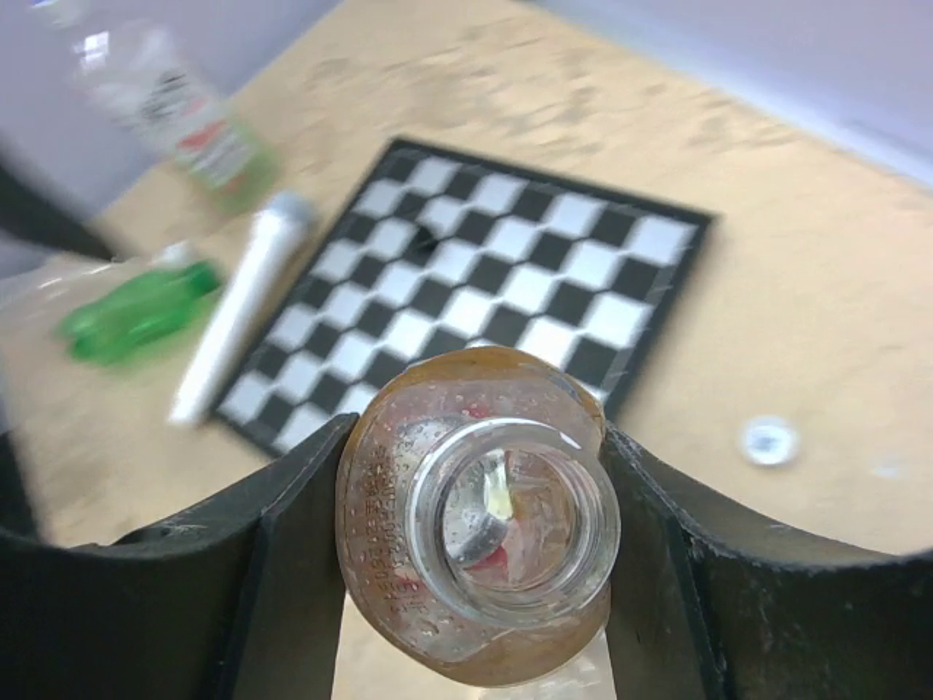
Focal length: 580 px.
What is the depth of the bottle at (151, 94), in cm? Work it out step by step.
Actual size: about 7.7 cm
Edge pixels: (122, 124), (184, 62)
Size in pixels = sqrt((184 - 122)^2 + (124 - 62)^2) = 88 px
Depth = focal length * actual size / size in pixels = 580 * 7.7 / 88 = 50.8 cm
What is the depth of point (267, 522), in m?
0.081
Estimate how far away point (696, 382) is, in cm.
38.9
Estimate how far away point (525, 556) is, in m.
0.112
